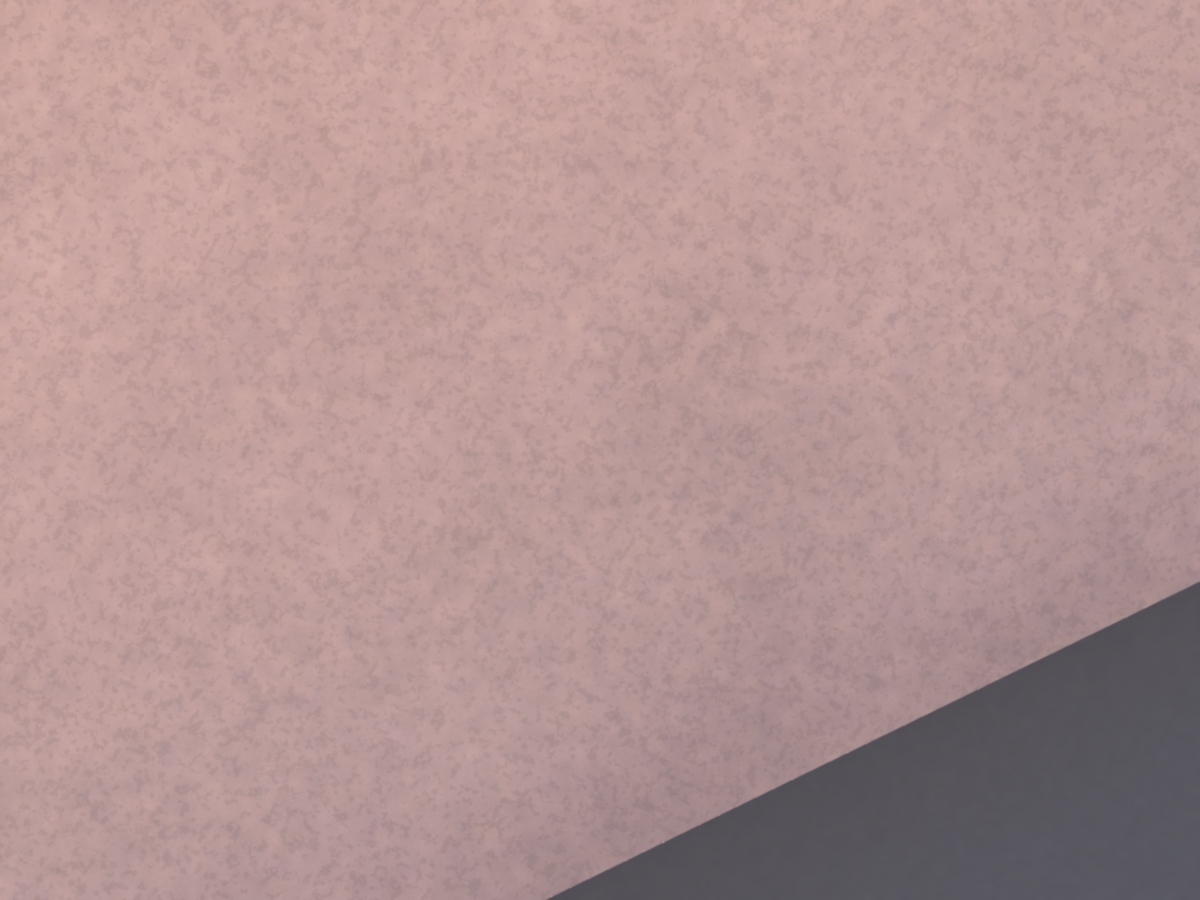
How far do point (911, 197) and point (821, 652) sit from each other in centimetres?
8.5

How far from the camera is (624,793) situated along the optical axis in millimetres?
899

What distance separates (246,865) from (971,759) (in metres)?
0.131

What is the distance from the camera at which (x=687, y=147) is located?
0.865 meters

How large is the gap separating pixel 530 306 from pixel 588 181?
0.024m

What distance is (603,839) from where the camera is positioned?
2.957 ft

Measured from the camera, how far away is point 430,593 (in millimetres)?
882

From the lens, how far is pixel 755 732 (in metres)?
0.900

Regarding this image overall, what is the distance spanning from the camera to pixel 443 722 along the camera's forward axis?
2.919 ft

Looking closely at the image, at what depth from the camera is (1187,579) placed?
0.904 m

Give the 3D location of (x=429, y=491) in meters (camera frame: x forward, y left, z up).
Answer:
(0.876, 0.030, -0.007)

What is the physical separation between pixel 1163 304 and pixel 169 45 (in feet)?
0.602

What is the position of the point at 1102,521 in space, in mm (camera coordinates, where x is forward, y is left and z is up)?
(898, -90, -13)

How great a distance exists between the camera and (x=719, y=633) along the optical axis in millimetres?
893

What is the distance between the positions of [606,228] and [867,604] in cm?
8.6

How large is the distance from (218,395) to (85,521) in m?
0.032

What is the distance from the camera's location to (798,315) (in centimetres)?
87.7

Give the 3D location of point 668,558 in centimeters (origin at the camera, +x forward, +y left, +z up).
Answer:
(88.7, -1.2, -1.9)
